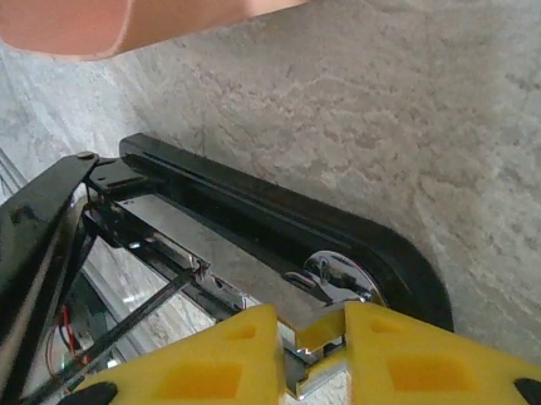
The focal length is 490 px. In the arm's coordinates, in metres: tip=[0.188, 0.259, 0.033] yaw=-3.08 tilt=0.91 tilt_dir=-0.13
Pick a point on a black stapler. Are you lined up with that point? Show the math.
Black stapler: pixel (285, 203)
Spot straight below the gripper: (316, 328)
Gap right in the picture ~ -0.028 m
Gap up in the picture ~ 0.013 m
Picture right, in the arm's axes = (cos(yaw), sin(yaw)) = (cos(-3.08), sin(-3.08)) = (-0.998, -0.062)
Picture up, in the arm's axes = (-sin(yaw), cos(yaw)) = (0.062, -0.998)
Move = gap right * picture right + gap up * picture up = -0.028 * (-0.998, -0.062) + 0.013 * (0.062, -0.998) = (0.029, -0.011) m
Goal = tip + move = (0.188, 0.259) + (0.029, -0.011) = (0.217, 0.248) m
Distance to move = sqrt(0.029**2 + (-0.011)**2) = 0.031 m
Lined up (within 0.02 m)? 0.031 >= 0.02, so no
